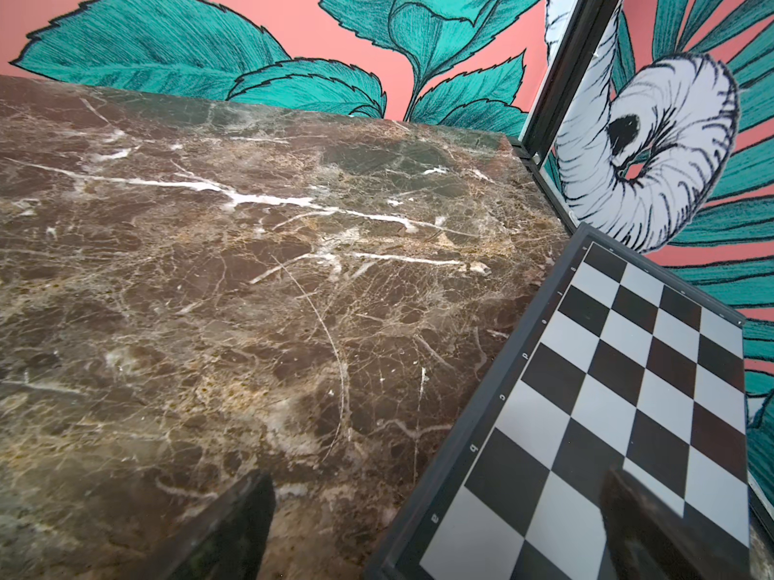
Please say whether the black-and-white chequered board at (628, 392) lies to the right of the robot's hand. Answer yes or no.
yes

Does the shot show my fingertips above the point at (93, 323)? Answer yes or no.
No.

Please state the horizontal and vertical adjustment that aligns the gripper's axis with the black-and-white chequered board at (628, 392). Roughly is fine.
10 cm right, then 3 cm down.

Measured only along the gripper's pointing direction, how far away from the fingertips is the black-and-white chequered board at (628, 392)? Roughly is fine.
7 cm forward.

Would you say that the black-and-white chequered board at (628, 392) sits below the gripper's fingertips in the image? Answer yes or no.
No.

